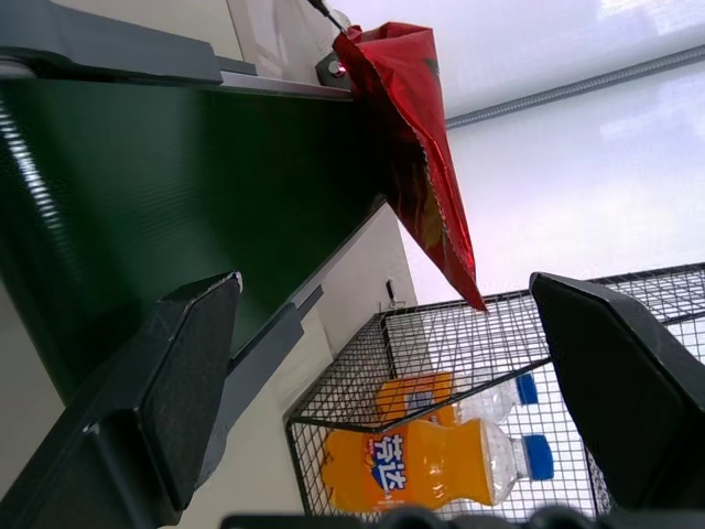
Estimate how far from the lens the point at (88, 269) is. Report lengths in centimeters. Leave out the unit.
8.6
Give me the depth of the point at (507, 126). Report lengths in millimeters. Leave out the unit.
821
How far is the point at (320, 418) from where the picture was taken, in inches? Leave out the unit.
13.2
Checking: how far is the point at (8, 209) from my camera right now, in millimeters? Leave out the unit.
76
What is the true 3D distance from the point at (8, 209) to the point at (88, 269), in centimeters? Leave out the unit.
1.7
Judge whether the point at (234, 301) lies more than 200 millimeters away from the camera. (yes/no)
No.
